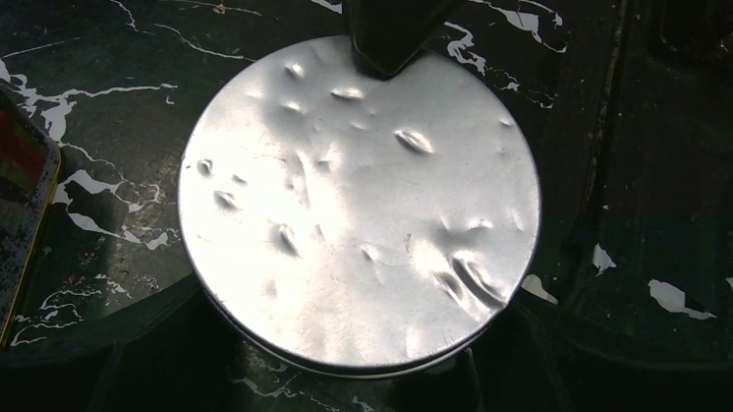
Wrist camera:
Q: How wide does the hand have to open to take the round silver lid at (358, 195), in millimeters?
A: Around 79 millimeters.
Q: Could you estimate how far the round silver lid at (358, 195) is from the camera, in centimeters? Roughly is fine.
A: Around 9 centimeters.
